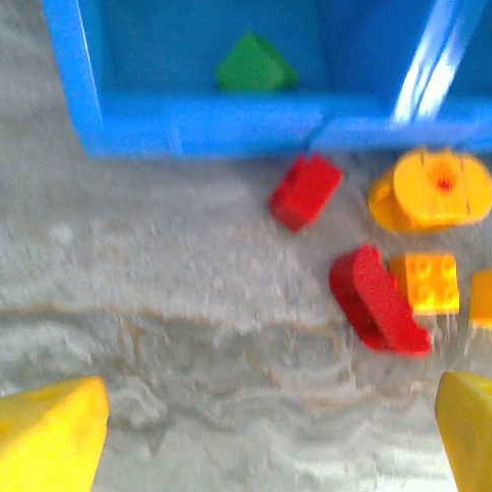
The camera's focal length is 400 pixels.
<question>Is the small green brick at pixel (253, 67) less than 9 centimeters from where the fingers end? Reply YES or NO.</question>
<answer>NO</answer>
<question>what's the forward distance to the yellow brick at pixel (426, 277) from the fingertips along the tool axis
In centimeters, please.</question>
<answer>12.4</answer>
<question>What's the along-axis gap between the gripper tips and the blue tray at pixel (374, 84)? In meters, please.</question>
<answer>0.148</answer>
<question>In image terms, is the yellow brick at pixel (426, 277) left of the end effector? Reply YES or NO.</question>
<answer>NO</answer>
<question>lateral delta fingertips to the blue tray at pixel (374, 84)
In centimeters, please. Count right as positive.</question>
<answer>5.2</answer>
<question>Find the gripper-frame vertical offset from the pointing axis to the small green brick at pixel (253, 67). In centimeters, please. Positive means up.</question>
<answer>6.6</answer>
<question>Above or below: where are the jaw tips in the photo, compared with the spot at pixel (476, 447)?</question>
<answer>above</answer>
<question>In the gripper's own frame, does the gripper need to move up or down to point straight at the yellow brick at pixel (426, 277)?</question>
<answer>down</answer>
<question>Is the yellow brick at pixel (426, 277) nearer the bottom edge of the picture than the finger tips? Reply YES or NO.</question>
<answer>NO</answer>
